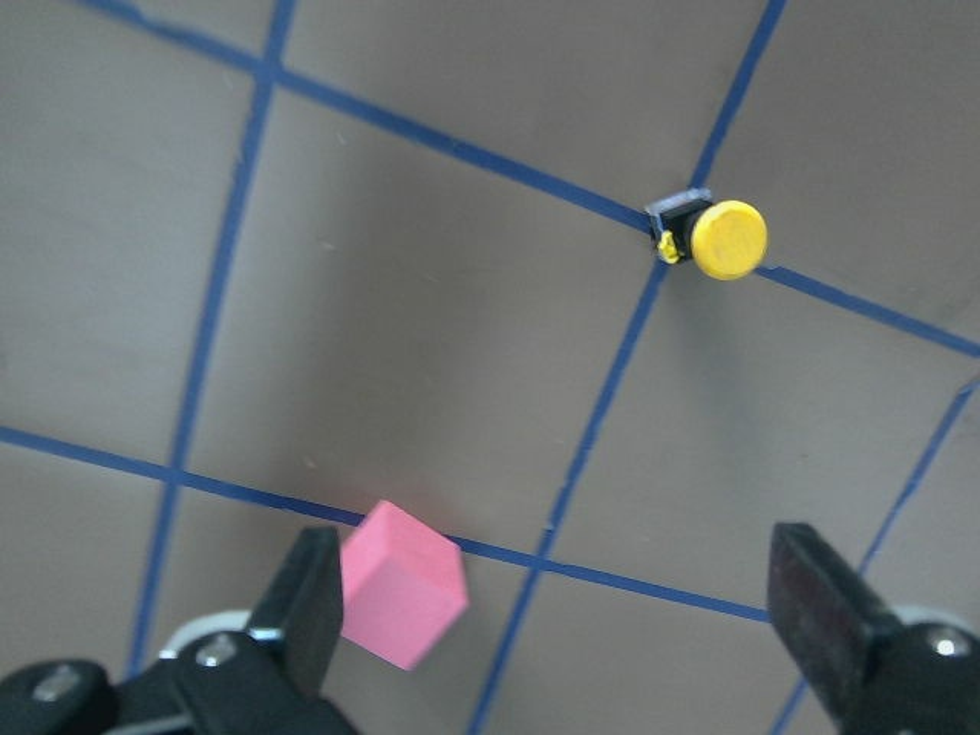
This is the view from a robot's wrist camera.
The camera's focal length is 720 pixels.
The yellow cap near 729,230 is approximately 1.5 inches in width.
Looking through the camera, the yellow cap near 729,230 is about 13.7 inches away.
